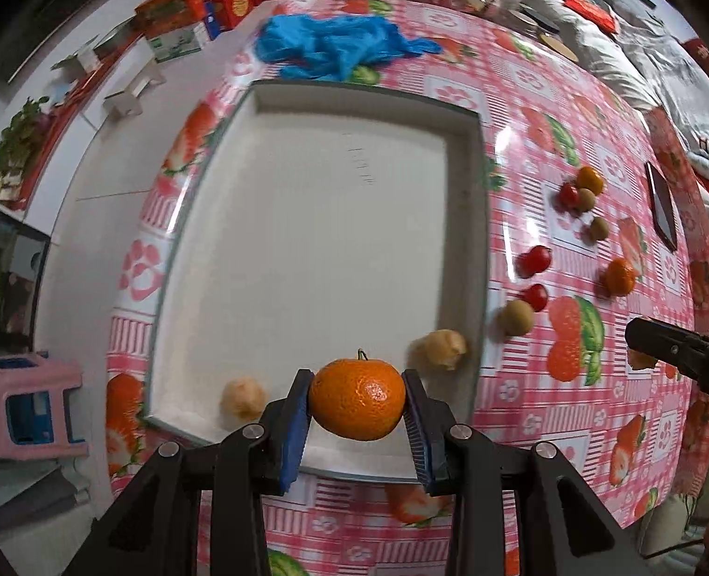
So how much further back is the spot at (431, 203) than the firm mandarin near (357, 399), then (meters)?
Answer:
approximately 0.126 metres
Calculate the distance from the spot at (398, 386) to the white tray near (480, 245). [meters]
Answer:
approximately 0.129 metres
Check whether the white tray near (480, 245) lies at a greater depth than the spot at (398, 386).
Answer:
yes
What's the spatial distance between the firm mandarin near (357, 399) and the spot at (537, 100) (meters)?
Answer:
approximately 0.423 metres
